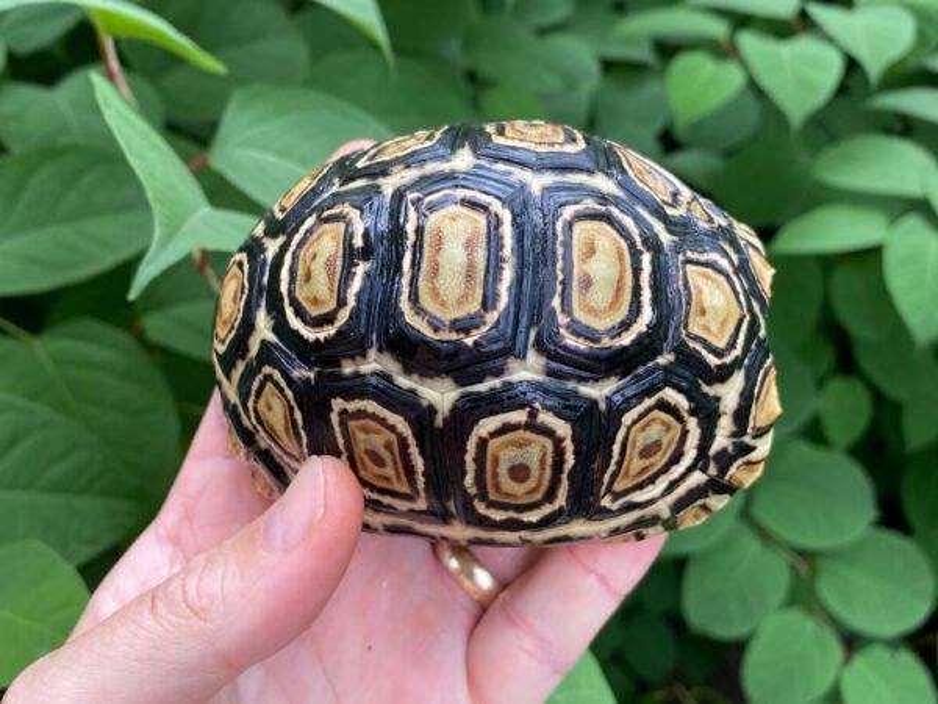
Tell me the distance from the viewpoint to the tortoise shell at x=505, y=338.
25.7 cm
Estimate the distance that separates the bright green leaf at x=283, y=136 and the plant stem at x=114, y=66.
4.6 cm
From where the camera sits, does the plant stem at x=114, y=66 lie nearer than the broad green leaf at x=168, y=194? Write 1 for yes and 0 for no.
0
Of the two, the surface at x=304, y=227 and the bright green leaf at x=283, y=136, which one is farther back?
The bright green leaf at x=283, y=136
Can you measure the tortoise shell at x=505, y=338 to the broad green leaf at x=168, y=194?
7.3 cm
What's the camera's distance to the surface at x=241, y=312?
28.0 cm
